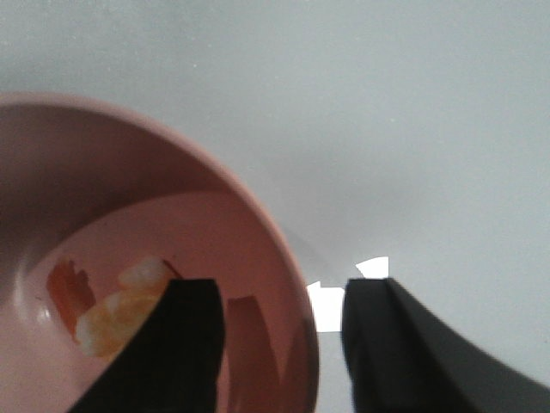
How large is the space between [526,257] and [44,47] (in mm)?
203

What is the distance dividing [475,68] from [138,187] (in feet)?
0.44

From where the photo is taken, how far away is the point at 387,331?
9.1 cm

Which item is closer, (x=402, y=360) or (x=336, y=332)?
(x=402, y=360)

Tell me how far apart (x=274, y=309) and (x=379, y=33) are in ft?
0.36

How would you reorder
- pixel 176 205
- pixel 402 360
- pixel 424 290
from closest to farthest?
pixel 402 360, pixel 176 205, pixel 424 290

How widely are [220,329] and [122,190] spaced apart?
0.218 ft

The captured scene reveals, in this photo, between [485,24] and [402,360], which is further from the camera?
[485,24]

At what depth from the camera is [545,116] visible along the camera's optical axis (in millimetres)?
166

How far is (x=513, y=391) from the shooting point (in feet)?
0.22

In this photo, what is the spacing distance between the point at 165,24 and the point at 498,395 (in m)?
0.15

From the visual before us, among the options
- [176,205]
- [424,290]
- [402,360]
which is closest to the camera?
[402,360]

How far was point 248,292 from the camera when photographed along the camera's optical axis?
152mm

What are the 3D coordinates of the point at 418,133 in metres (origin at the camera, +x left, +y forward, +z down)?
(-0.057, 0.165, -0.024)

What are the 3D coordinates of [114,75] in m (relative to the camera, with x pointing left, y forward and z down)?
(0.059, 0.160, -0.045)

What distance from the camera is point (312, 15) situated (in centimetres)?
16.0

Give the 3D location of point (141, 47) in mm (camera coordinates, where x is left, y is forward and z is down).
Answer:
(49, 159, -56)

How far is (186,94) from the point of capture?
0.529 feet

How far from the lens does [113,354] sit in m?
0.15

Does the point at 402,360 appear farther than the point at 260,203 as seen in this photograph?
No

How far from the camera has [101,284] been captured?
154mm

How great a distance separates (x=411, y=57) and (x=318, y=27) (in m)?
0.04

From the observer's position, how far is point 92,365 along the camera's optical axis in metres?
0.16
